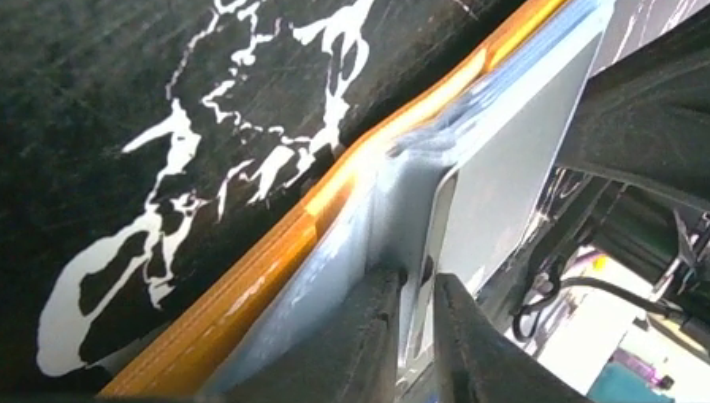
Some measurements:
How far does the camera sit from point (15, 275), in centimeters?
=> about 6.7 centimeters
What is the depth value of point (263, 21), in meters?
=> about 0.074 meters
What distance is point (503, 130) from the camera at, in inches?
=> about 5.0 inches
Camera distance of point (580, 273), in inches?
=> about 17.3 inches
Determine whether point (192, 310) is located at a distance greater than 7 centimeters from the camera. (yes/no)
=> yes
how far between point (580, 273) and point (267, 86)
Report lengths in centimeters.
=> about 39.7 centimeters
